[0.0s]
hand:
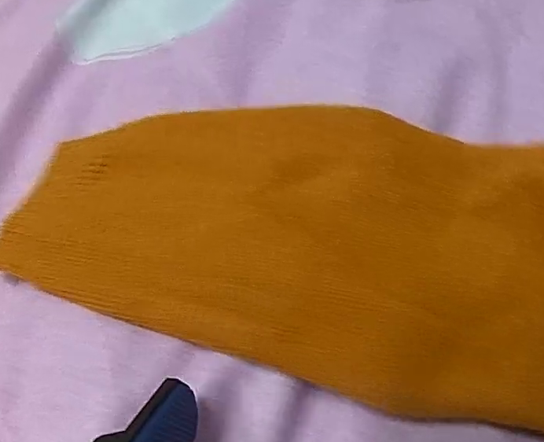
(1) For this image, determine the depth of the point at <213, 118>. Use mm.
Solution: 194 mm.
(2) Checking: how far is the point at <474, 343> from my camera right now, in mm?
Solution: About 120 mm.
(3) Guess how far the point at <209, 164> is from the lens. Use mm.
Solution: Close to 177 mm.
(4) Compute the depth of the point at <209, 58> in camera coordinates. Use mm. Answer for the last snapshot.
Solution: That's 247 mm.
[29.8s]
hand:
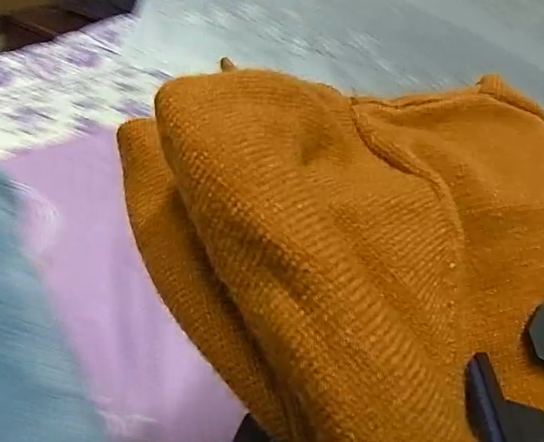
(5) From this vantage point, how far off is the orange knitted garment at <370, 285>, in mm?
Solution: 87 mm or so.
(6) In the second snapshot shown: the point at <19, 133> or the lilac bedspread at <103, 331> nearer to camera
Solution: The lilac bedspread at <103, 331> is closer.
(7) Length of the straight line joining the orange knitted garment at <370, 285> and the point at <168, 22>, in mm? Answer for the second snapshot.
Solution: The distance is about 914 mm.
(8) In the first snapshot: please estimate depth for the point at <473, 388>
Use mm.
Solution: Around 113 mm.
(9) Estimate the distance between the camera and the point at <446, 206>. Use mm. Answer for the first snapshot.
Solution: Depth: 149 mm.
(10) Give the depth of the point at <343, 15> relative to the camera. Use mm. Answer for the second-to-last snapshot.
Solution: The depth is 251 mm.
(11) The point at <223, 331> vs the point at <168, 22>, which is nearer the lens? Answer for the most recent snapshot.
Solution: I'd say the point at <223, 331>.
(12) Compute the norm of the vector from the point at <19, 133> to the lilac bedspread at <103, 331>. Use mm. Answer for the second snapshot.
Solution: Approximately 342 mm.
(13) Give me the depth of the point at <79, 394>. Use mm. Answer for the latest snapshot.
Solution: It's about 296 mm away.
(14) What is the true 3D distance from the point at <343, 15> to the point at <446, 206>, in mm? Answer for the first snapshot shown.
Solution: Around 151 mm, point to point.
